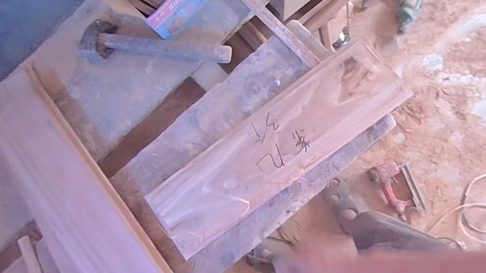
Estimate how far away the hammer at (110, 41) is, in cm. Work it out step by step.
Opposite edges: (79, 46), (231, 48)
Real span across the view ≈ 32.7 cm
Span in the image = √((231 − 79)² + (48 − 46)²) = 152 px
Focal length ≈ 270 px
Distance from the camera = focal length × real span ÷ span in the image = 270 × 32.7 ÷ 152 = 58.1 cm
